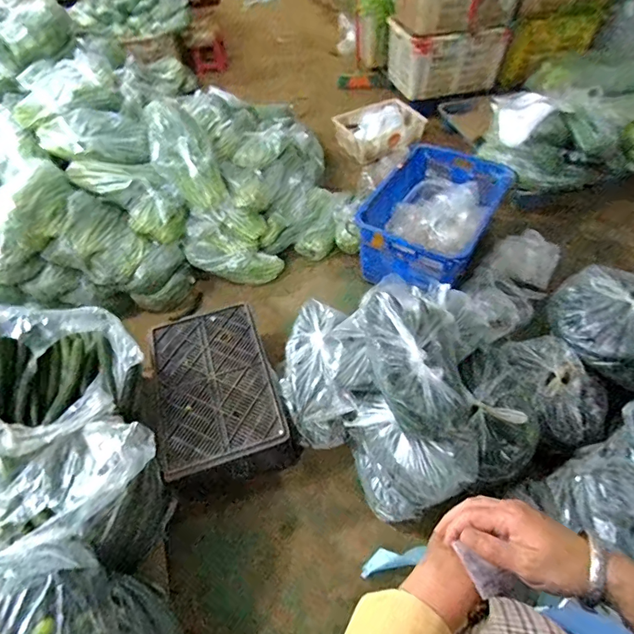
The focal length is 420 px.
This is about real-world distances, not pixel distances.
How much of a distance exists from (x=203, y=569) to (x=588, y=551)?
3.779 feet

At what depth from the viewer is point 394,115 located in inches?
91.49

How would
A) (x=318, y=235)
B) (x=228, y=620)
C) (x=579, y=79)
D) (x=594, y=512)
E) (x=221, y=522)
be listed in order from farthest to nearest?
1. (x=579, y=79)
2. (x=318, y=235)
3. (x=221, y=522)
4. (x=228, y=620)
5. (x=594, y=512)

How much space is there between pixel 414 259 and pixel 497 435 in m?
0.741

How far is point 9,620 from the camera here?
2.297 ft

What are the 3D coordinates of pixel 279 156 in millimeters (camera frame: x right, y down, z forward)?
(-171, -723, 1889)

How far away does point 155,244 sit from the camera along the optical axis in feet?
5.974

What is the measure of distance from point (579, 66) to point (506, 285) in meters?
1.360

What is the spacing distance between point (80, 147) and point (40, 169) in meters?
0.222

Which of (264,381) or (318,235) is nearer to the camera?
(264,381)

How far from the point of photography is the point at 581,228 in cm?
210.7

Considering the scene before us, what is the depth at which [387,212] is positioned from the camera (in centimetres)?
179.8

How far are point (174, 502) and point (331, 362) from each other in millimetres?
666

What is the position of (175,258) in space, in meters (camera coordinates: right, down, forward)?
(-0.602, -0.248, 1.784)

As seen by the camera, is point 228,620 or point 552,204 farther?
point 552,204

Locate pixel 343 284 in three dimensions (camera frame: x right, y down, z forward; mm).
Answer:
(124, -151, 1971)

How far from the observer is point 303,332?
4.043 ft

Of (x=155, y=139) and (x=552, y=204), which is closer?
(x=155, y=139)

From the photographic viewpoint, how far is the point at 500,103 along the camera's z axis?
78.44 inches

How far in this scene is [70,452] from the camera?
110.1 cm

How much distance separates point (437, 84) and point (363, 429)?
88.58 inches

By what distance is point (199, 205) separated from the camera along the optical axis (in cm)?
179.1

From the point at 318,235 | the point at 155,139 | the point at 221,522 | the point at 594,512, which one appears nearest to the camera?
the point at 594,512
